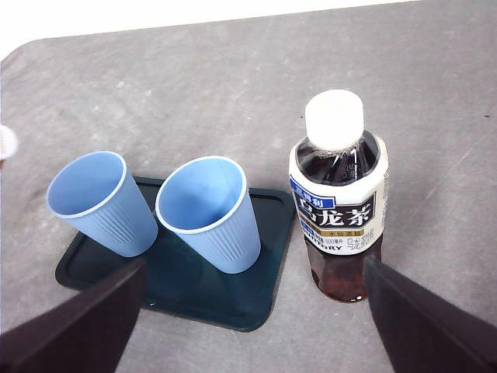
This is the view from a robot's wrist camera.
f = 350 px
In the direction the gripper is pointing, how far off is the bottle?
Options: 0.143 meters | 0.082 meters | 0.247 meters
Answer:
0.082 meters
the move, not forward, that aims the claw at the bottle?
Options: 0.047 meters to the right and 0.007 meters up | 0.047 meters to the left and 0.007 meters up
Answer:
0.047 meters to the right and 0.007 meters up
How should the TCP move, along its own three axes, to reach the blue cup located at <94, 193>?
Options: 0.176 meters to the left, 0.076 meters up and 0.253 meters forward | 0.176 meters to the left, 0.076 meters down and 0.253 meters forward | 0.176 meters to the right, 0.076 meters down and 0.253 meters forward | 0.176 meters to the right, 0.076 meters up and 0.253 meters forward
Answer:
0.176 meters to the left, 0.076 meters down and 0.253 meters forward
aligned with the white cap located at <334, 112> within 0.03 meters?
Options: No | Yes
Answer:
No
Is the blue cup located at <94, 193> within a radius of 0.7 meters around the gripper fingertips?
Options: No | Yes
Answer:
Yes
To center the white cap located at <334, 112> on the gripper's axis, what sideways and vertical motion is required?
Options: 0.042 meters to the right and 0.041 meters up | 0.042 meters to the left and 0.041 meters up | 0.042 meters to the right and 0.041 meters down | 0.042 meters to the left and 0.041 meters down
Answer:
0.042 meters to the right and 0.041 meters up
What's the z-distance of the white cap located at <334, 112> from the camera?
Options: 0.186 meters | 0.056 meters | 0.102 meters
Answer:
0.186 meters
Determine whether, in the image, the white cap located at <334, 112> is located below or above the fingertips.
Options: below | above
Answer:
above
